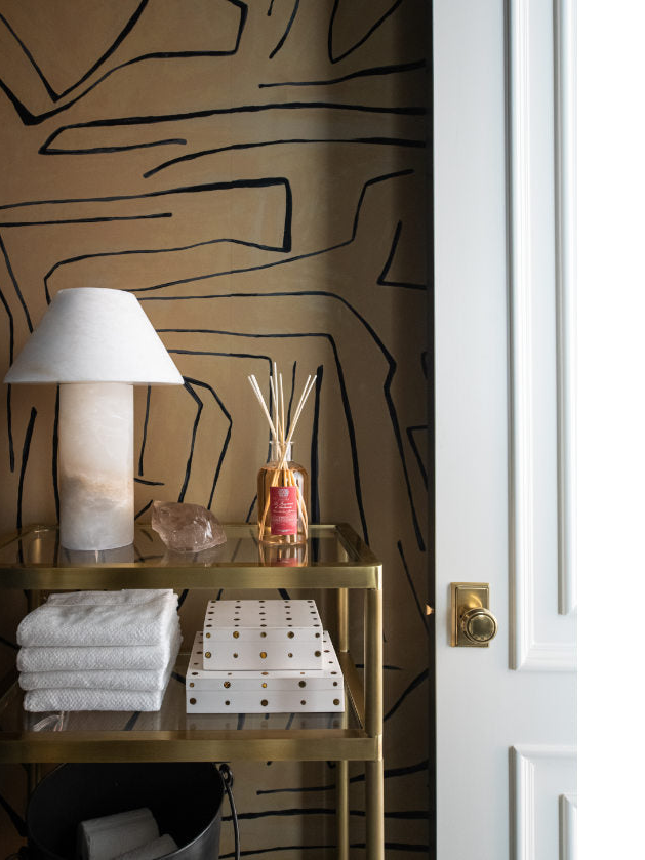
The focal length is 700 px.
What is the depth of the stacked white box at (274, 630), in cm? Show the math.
Opposite edges: (201, 641), (331, 641)
Real span: about 17.7 cm
Apparent span = 331 - 201 = 130 px
Distance = focal length * real span / apparent span = 700 * 17.7 / 130 = 95.3 cm
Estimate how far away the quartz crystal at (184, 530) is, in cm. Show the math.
Opposite edges: (151, 528), (223, 528)
Real span: about 10.5 cm
Apparent span = 223 - 151 = 72 px
Distance = focal length * real span / apparent span = 700 * 10.5 / 72 = 102.1 cm
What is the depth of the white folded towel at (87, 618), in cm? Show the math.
Opposite edges: (20, 622), (177, 617)
Real span: about 20.9 cm
Apparent span = sqrt((177 - 20)^2 + (622 - 617)^2) = 157 px
Distance = focal length * real span / apparent span = 700 * 20.9 / 157 = 93.2 cm
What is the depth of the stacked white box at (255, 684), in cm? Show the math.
Opposite edges: (184, 681), (344, 679)
Real span: about 21.5 cm
Apparent span = sqrt((344 - 184)^2 + (681 - 679)^2) = 160 px
Distance = focal length * real span / apparent span = 700 * 21.5 / 160 = 94.1 cm
